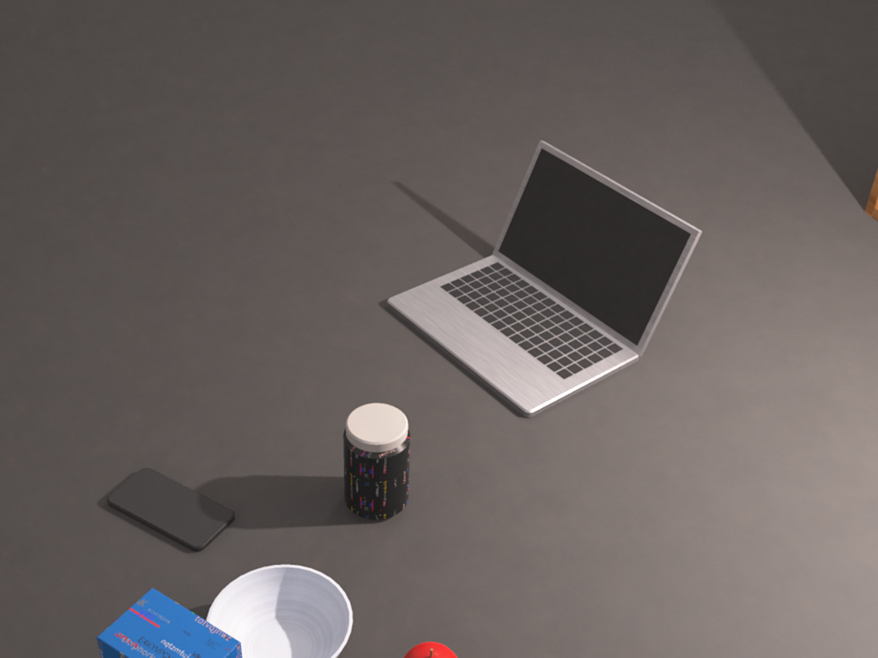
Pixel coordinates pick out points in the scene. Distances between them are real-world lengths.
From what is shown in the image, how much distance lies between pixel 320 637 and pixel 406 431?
0.776 ft

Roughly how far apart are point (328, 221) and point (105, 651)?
95.7 centimetres

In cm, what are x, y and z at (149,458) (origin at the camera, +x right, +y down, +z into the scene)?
(-34.8, 15.6, 135.9)

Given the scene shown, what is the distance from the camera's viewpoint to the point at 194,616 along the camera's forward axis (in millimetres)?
988

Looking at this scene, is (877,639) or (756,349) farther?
(756,349)

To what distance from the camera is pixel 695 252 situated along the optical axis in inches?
69.82

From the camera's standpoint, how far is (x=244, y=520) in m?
1.284

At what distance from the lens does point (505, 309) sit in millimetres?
1609

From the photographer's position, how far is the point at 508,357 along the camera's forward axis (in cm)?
152.2

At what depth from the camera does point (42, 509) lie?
50.63 inches

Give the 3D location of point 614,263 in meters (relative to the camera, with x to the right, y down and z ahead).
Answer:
(0.243, -0.091, 1.568)

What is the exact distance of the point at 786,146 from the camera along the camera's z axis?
2.076 m

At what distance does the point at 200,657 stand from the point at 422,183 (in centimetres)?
110.9

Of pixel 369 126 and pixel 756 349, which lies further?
pixel 369 126

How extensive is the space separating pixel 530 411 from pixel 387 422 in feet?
0.848

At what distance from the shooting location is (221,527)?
126.4 centimetres

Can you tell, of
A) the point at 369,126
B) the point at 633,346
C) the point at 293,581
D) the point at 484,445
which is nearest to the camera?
the point at 293,581
